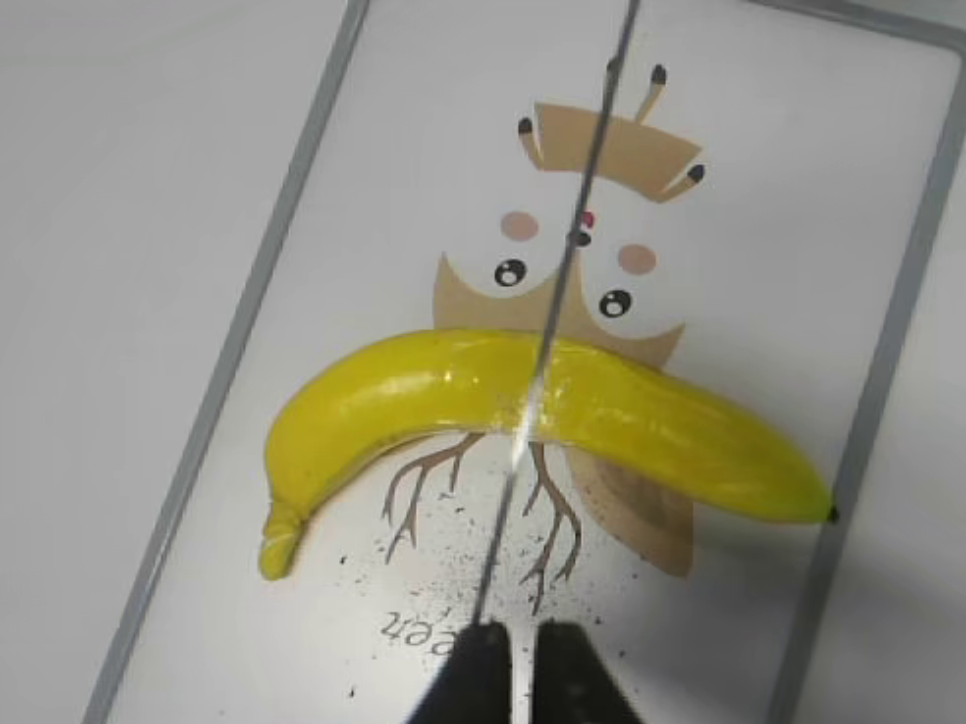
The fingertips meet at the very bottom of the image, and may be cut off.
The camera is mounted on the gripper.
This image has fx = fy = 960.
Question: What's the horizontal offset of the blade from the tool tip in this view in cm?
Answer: 0.9cm to the right

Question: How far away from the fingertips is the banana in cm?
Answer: around 19.0cm

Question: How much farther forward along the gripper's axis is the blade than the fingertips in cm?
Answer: around 18.7cm

